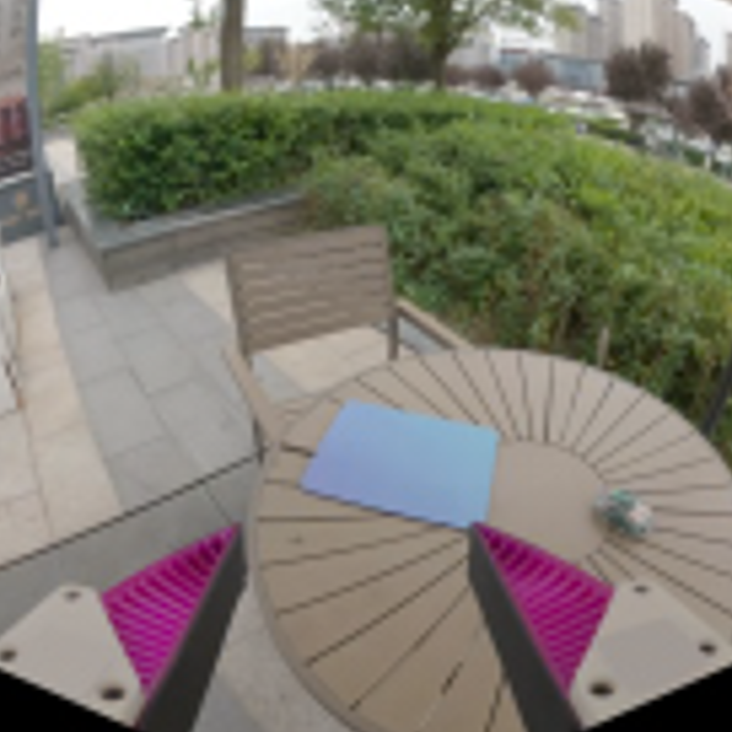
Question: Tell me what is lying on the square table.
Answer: The table is round, not square; a flat blue item and a small object lie on it.

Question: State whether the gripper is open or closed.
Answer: It is open.

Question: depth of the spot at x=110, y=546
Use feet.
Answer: 4

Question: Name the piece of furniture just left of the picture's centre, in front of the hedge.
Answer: It is a brown outdoor chair with a slatted back.

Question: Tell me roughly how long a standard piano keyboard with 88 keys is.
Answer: A standard 88-key piano keyboard is about 1.2 metres long.

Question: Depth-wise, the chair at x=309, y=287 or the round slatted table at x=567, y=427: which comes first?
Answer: round slatted table

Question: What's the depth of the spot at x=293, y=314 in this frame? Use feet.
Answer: 4

